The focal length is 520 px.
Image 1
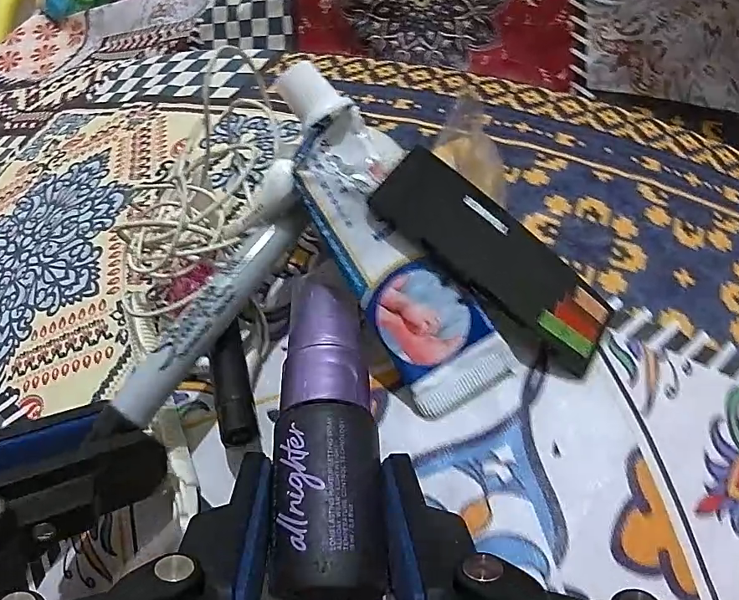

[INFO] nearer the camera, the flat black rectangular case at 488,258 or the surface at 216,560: the surface at 216,560
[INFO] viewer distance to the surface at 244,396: 12.9 centimetres
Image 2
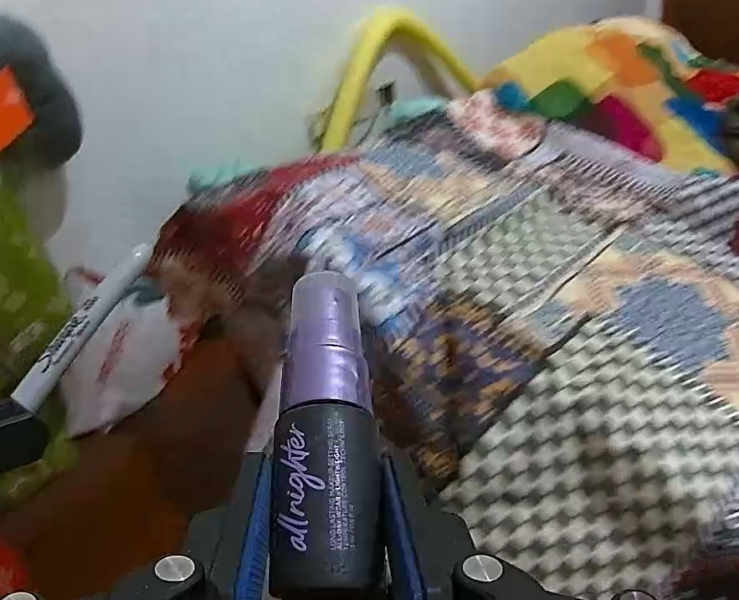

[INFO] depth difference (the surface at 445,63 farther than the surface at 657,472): 115.7 centimetres
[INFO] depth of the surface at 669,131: 70.0 centimetres
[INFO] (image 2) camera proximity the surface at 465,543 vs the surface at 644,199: the surface at 465,543
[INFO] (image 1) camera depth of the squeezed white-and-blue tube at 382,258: 13.3 centimetres
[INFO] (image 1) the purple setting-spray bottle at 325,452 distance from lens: 10.7 centimetres
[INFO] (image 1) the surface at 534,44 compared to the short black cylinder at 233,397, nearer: the short black cylinder at 233,397
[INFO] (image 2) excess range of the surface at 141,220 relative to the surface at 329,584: 107.4 centimetres
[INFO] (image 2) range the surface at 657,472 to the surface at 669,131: 61.4 centimetres
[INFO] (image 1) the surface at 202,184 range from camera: 20.7 centimetres
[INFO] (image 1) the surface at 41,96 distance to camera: 34.5 centimetres
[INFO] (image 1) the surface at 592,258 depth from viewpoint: 15.5 centimetres
